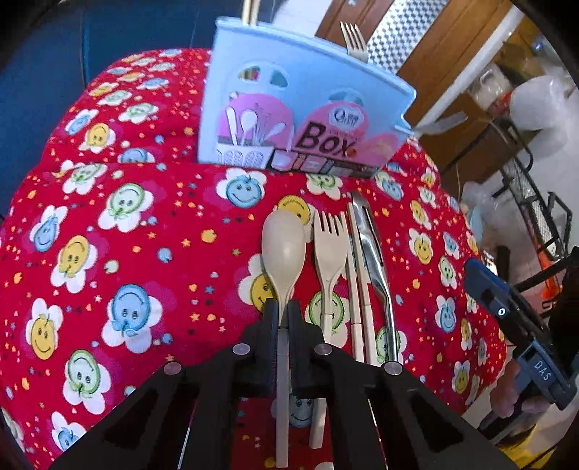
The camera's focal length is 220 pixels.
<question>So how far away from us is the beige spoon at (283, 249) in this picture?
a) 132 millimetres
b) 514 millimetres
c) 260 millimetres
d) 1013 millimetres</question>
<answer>a) 132 millimetres</answer>
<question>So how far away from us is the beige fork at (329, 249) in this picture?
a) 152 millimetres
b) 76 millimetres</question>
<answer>a) 152 millimetres</answer>
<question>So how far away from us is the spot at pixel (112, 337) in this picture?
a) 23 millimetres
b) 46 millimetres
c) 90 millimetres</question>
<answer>c) 90 millimetres</answer>
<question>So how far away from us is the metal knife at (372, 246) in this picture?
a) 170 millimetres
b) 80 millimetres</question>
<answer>a) 170 millimetres</answer>
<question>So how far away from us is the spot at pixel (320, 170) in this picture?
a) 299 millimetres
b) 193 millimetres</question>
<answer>b) 193 millimetres</answer>
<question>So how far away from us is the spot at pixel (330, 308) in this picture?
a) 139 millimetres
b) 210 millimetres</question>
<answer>a) 139 millimetres</answer>
